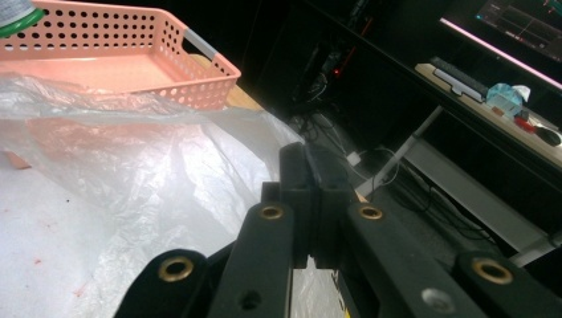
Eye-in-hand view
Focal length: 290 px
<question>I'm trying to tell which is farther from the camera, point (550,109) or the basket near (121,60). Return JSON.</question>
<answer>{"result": "point (550,109)"}</answer>
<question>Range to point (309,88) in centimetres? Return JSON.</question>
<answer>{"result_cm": 190.9}</answer>
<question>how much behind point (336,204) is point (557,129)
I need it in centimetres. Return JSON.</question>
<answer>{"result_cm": 108.5}</answer>
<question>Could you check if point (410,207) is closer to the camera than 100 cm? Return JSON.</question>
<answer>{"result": false}</answer>
